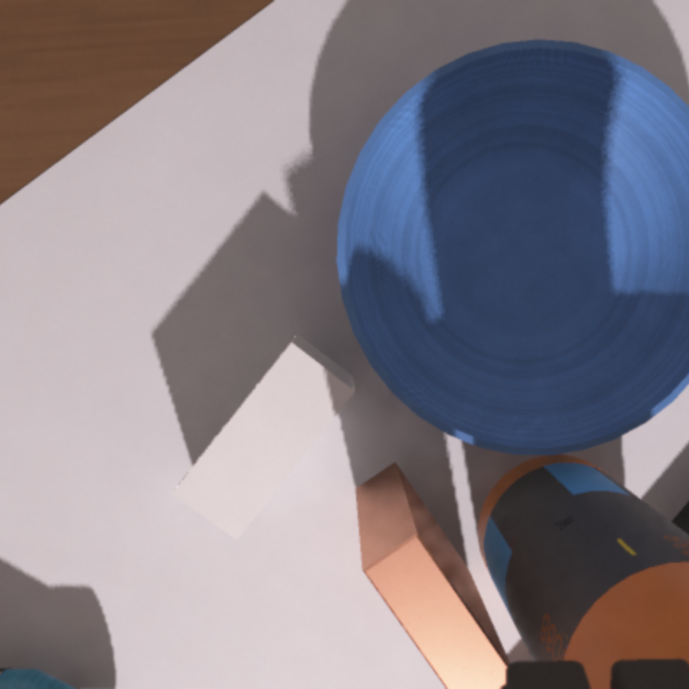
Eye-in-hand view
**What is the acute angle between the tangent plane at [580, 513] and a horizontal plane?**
90 deg.

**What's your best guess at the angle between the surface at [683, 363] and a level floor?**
61 deg.

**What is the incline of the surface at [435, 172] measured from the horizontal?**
32 deg.

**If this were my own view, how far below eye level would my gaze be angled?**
85 deg.

